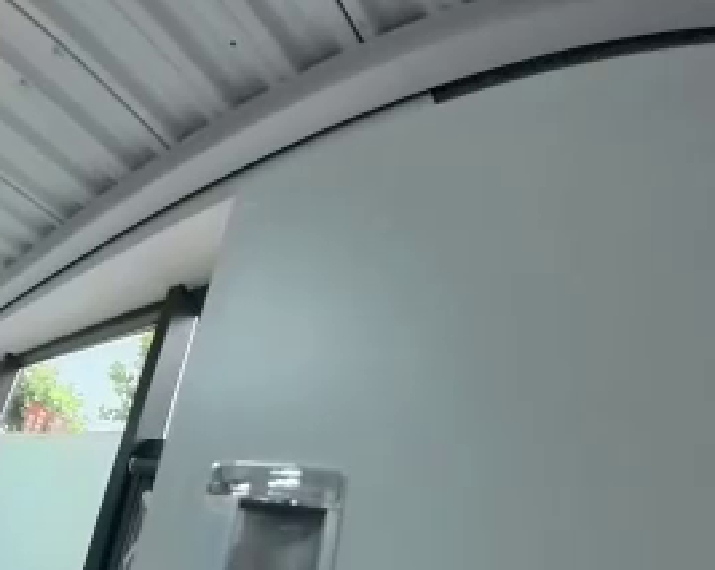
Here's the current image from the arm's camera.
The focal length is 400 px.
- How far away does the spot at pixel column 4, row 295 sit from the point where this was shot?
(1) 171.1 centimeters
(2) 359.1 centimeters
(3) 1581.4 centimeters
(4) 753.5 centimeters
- (1)
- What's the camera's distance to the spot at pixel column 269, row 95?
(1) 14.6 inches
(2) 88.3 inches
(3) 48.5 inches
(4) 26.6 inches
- (3)
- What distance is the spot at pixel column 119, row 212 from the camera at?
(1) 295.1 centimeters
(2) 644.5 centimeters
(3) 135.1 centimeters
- (3)
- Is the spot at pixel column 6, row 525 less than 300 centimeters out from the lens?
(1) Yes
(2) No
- (1)
